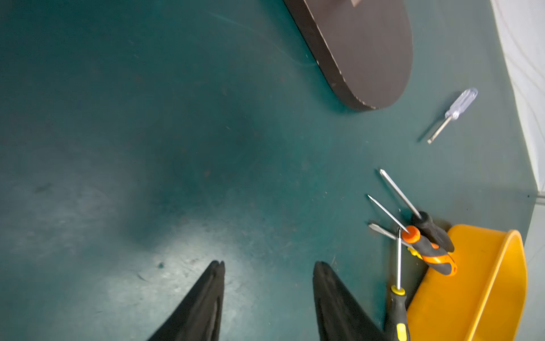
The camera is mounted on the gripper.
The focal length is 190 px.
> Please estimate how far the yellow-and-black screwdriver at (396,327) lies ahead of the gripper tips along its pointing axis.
6.1 cm
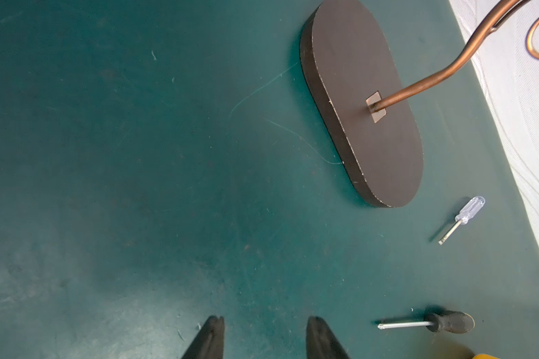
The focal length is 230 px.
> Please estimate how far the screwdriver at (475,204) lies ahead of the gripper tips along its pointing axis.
25.9 cm
